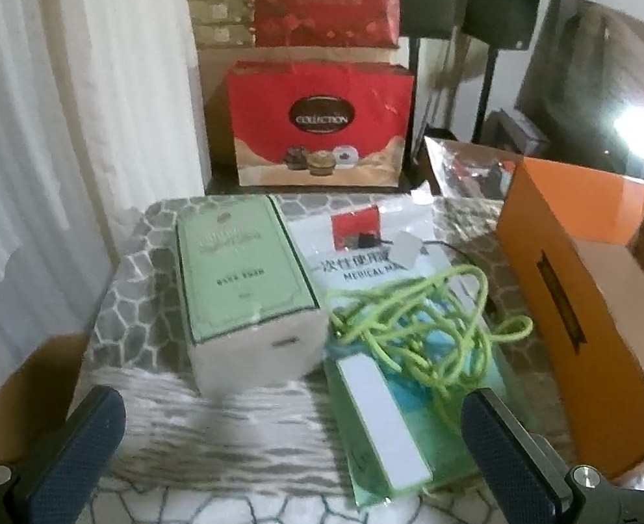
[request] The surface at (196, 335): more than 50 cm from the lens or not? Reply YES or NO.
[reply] NO
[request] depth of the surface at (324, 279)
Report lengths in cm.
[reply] The surface at (324, 279) lies at roughly 32.5 cm from the camera.
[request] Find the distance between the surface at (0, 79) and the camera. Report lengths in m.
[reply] The surface at (0, 79) is at a depth of 0.266 m.
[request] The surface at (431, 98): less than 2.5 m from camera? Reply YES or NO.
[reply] YES
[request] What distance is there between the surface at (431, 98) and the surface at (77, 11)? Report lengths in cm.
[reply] The Euclidean distance from the surface at (431, 98) to the surface at (77, 11) measures 107.2 cm.
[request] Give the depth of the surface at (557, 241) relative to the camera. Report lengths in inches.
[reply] Relative to the camera, the surface at (557, 241) sits at a depth of 11.2 in.
